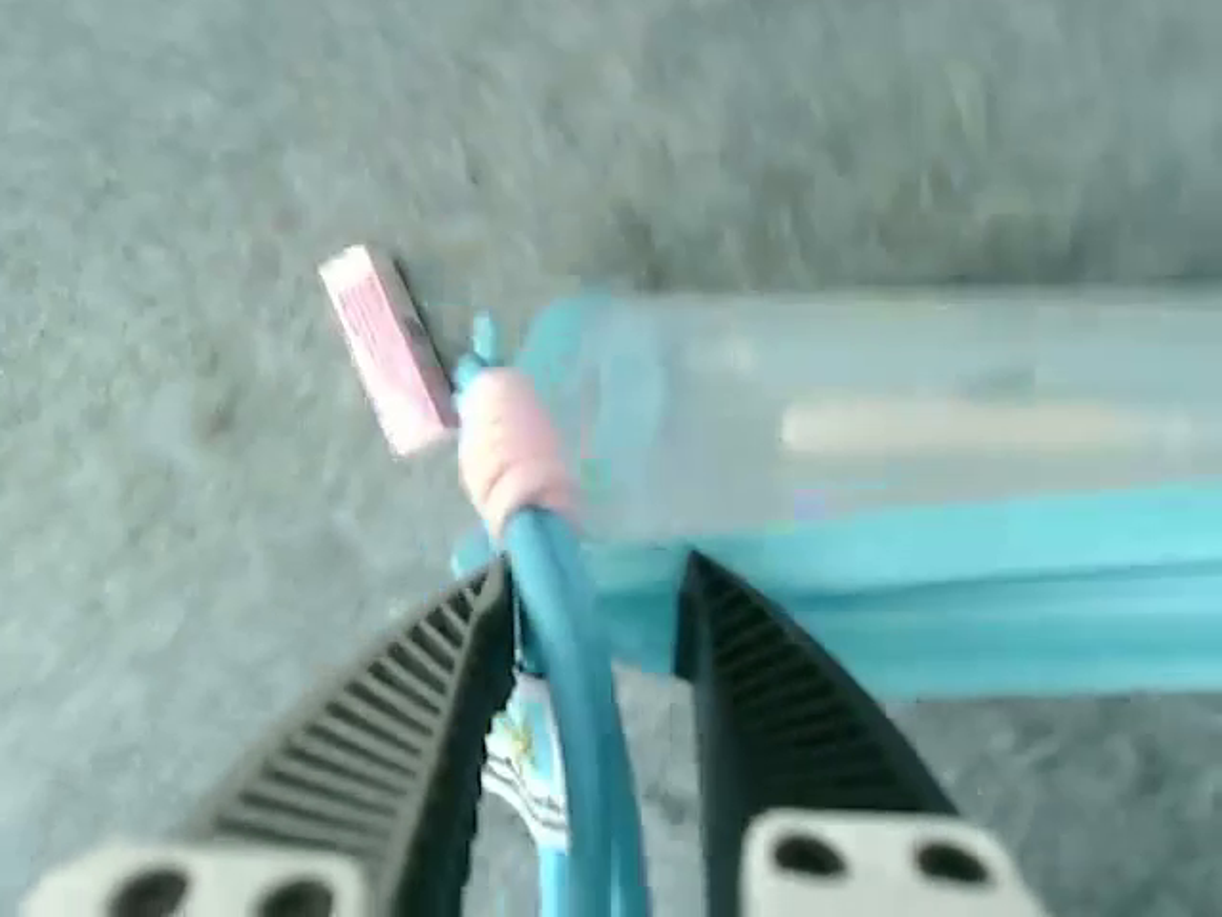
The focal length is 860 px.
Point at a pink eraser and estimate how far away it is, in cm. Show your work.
Location: (392, 352)
Opposite edges: (347, 249), (430, 442)
Size in the image = sqrt((430 - 347)**2 + (442 - 249)**2) = 210 px
Physical size ~ 5.3 cm
Depth = focal length * physical size / size in the image = 860 * 5.3 / 210 = 21.7 cm
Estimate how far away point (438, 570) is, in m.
0.23
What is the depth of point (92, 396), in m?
0.25
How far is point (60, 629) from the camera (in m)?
0.26
